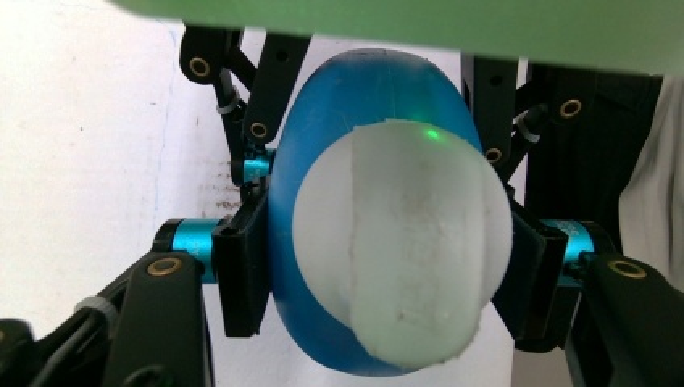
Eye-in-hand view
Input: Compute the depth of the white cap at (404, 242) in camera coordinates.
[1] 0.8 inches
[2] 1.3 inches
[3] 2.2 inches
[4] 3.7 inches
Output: 3
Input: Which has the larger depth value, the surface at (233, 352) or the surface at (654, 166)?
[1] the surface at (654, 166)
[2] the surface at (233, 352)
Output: 1
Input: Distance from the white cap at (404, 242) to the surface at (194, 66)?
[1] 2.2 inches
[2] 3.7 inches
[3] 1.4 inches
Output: 2
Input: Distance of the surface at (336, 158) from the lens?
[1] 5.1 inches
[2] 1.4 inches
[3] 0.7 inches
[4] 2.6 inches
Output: 4
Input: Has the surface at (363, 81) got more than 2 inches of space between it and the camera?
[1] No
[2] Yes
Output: 2
